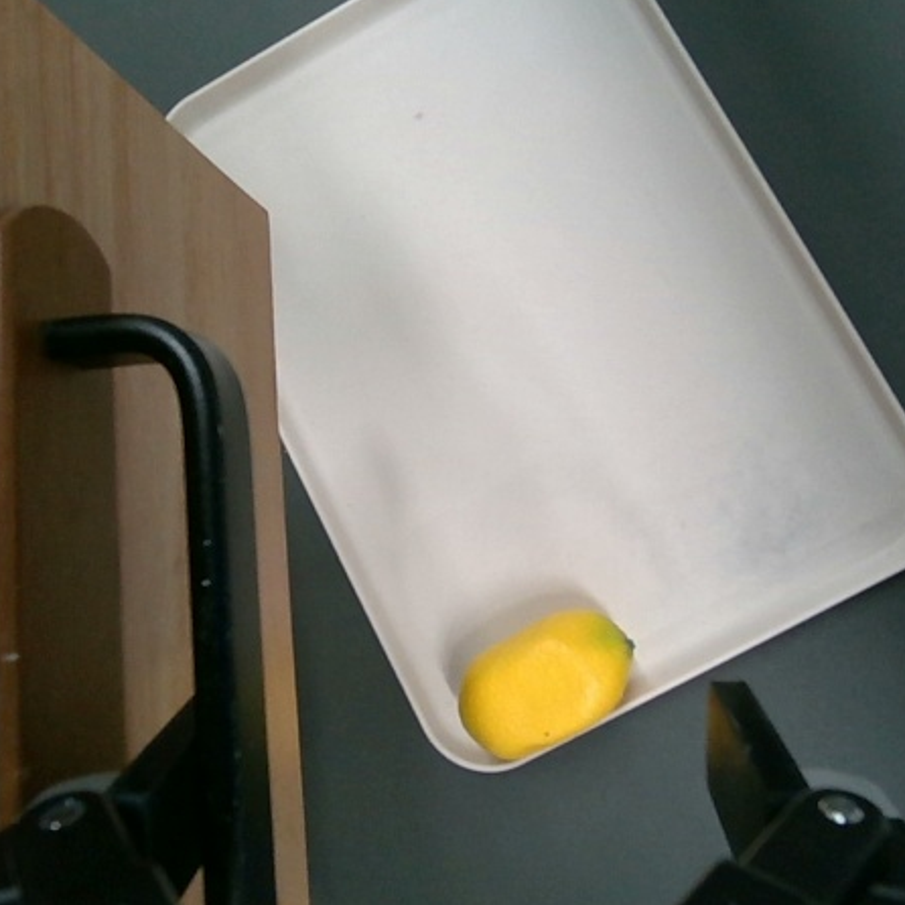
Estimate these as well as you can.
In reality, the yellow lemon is 5.0 cm wide.
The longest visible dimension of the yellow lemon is 8.1 cm.
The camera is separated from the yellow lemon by 33.5 cm.
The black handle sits 12.5 cm from the camera.
